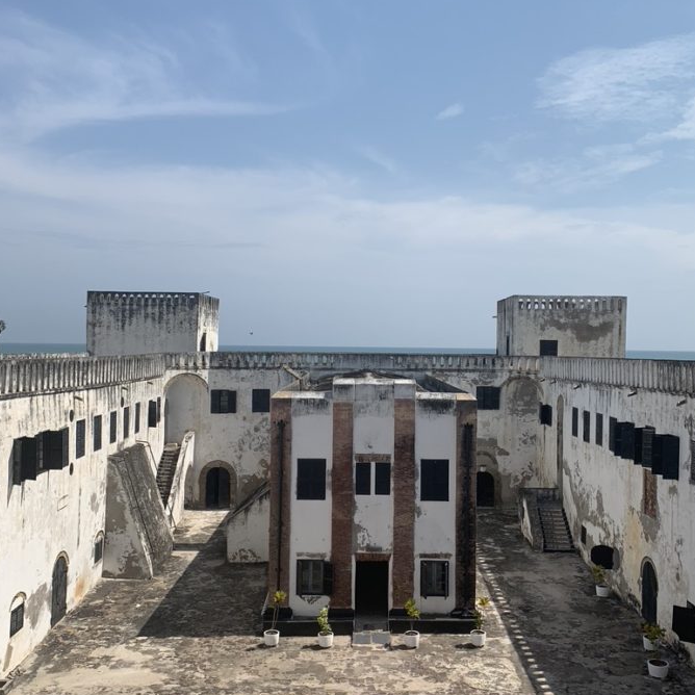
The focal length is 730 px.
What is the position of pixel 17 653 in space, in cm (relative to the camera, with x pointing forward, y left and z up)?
(1837, 825, -767)

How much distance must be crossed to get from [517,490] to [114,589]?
1910cm

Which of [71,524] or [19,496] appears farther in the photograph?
[71,524]

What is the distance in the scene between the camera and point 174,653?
19.2m

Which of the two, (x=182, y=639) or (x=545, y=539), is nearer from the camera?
(x=182, y=639)

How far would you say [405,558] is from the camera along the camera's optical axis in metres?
21.2

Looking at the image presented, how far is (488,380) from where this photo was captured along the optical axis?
37286 mm

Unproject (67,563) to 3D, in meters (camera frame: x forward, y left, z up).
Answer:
(21.96, 8.37, -6.45)

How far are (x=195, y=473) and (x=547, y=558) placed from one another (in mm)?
17541

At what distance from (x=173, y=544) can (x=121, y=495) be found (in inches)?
164

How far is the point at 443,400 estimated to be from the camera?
21.7 meters

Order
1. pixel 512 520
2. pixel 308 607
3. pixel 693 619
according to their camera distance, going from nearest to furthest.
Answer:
pixel 693 619 → pixel 308 607 → pixel 512 520

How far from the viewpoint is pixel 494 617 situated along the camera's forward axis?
22.0 metres

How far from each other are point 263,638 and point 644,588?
11.3 m

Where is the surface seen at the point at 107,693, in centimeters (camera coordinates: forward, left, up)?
(1689, 553, -798)

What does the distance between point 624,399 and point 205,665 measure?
15.3 metres

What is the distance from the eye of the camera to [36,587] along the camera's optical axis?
64.4 feet

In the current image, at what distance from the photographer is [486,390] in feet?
123

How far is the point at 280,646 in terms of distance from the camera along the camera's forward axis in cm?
1981

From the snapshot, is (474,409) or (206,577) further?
(206,577)

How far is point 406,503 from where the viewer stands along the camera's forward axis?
21380 mm

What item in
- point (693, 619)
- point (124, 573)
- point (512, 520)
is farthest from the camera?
point (512, 520)

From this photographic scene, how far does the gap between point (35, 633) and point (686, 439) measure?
18.1m
